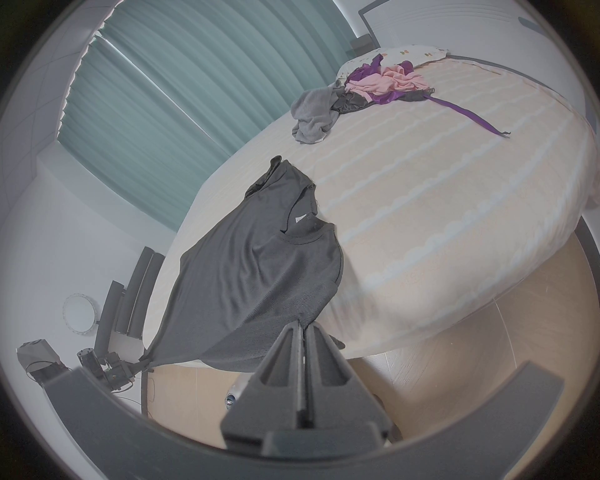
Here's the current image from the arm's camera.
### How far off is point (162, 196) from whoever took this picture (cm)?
Around 174.4cm.

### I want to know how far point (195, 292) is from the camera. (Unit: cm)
Somewhere near 37.6cm.

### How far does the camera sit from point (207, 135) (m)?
1.337m, roughly.

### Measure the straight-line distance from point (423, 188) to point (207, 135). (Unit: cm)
189.0cm

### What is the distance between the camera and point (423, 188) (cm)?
Close to 18.6cm.

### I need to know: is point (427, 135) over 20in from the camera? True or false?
false

